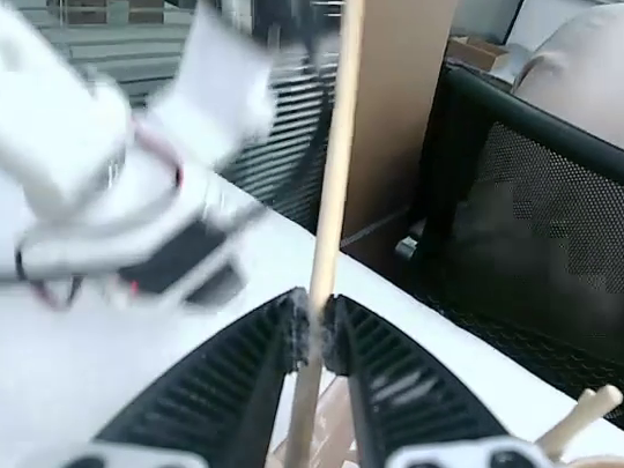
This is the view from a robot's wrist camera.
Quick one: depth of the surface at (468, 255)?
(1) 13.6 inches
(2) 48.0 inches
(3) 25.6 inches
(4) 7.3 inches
3
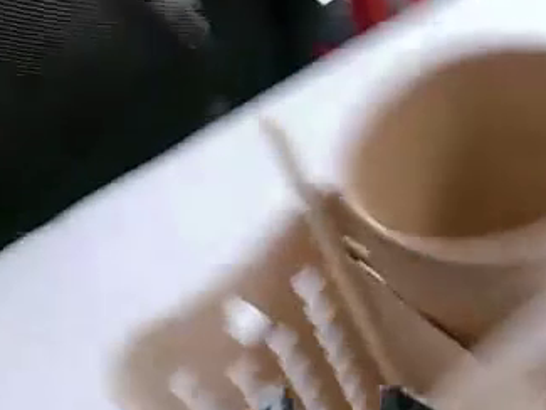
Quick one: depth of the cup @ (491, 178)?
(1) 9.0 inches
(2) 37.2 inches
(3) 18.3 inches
1
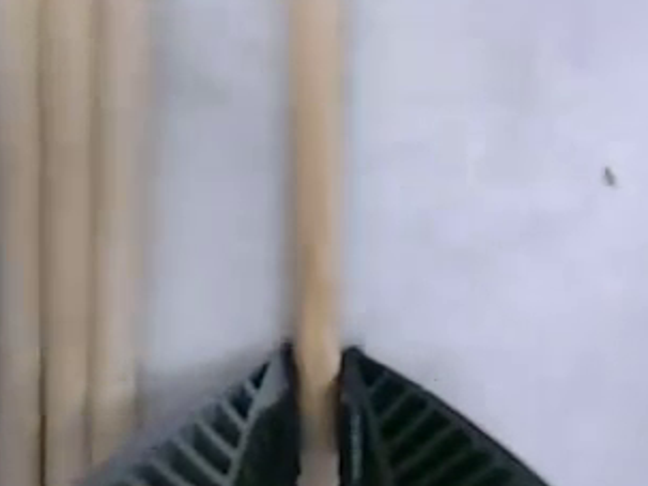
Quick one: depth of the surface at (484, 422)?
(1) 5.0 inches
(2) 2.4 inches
1
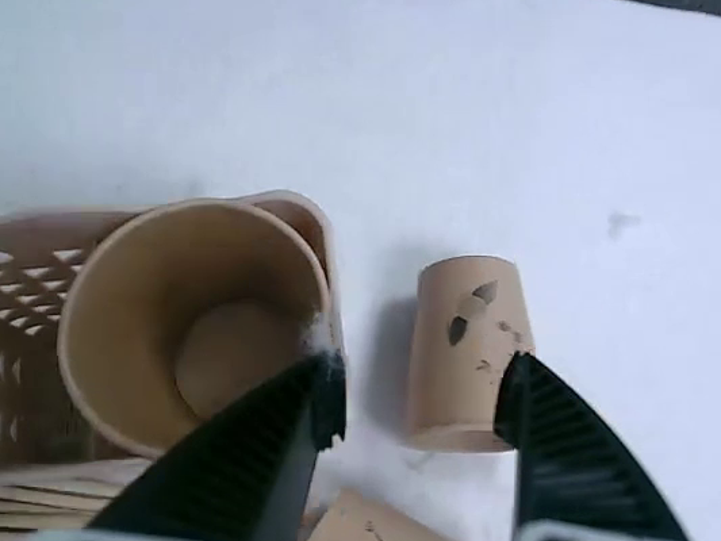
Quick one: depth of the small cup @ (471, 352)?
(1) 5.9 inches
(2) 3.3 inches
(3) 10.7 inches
3
